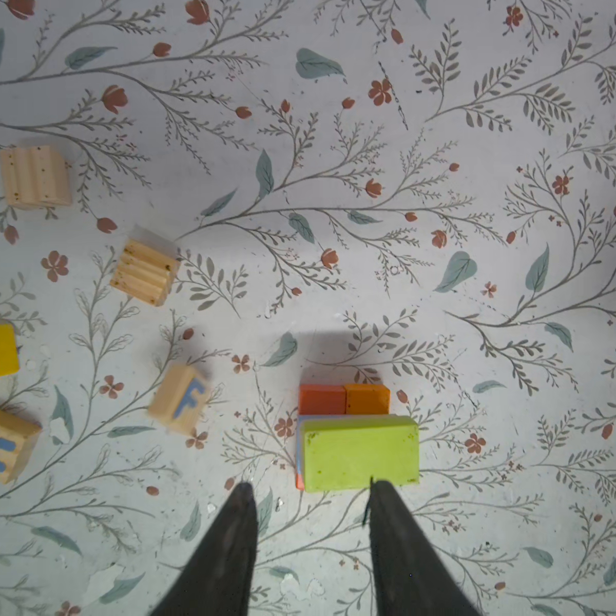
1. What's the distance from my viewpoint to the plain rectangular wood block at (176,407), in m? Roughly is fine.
0.21 metres
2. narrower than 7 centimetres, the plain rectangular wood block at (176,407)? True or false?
true
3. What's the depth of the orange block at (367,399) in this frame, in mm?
224 millimetres
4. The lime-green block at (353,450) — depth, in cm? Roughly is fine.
18 centimetres
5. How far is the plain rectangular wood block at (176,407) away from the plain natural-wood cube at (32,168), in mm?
156 millimetres
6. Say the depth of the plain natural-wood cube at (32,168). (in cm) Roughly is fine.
20 centimetres
